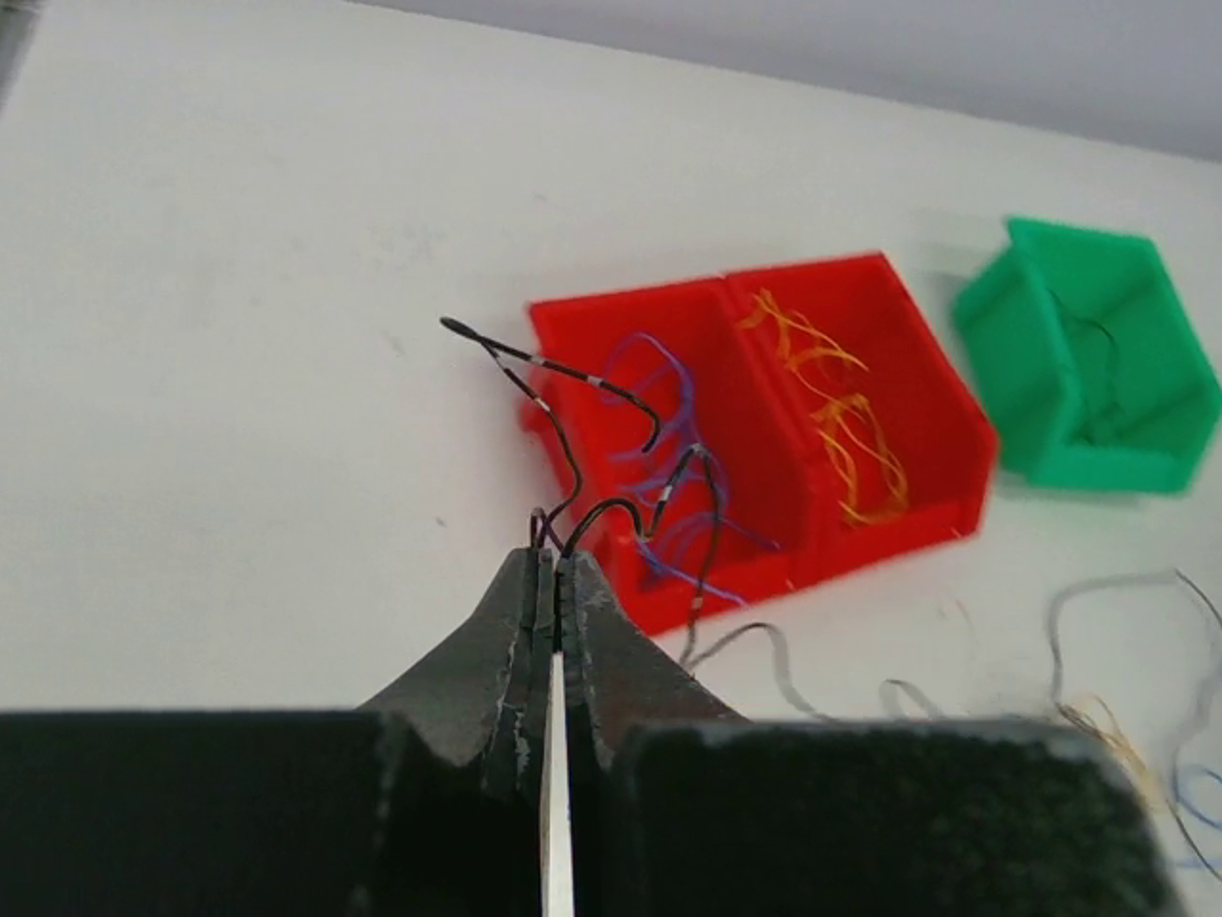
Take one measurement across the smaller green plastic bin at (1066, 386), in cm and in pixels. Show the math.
Physical size ≈ 19.1 cm
Edge pixels: (1041, 222), (1133, 489)
Size in pixels = sqrt((1133 - 1041)^2 + (489 - 222)^2) = 282 px
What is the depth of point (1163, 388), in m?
0.55
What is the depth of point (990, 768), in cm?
3.1
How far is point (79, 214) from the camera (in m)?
0.51
